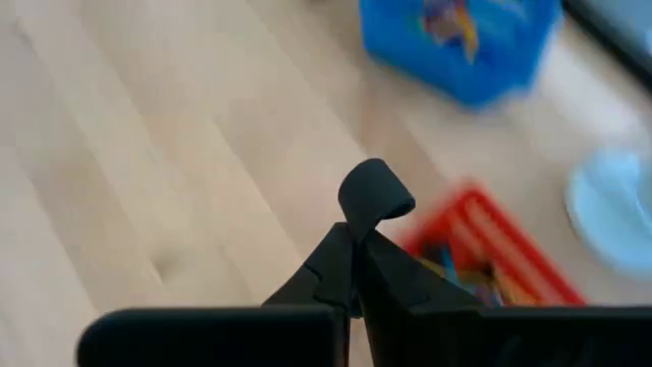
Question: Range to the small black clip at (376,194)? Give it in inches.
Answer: 3.6 inches.

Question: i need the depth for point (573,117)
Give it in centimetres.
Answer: 32.1 centimetres.

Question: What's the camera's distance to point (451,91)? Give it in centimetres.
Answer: 30.4 centimetres.

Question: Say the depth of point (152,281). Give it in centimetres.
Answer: 24.0 centimetres.

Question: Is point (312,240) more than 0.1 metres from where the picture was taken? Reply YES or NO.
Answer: YES.

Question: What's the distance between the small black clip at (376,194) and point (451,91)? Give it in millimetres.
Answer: 251 millimetres.

